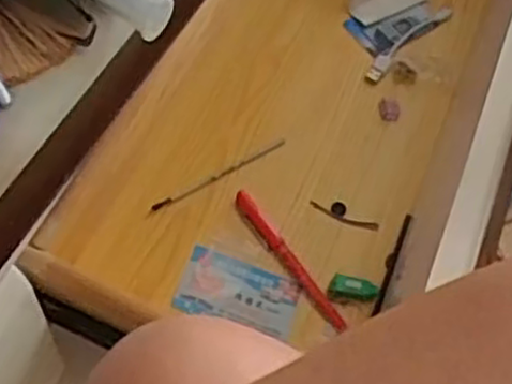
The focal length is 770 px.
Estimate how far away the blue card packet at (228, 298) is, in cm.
60.4
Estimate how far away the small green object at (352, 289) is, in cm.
60.5
